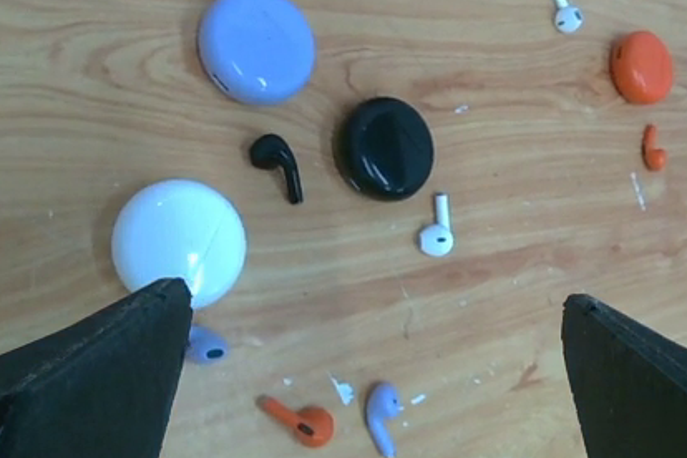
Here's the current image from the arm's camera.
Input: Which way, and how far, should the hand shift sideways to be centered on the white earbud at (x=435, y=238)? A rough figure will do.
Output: 3cm right
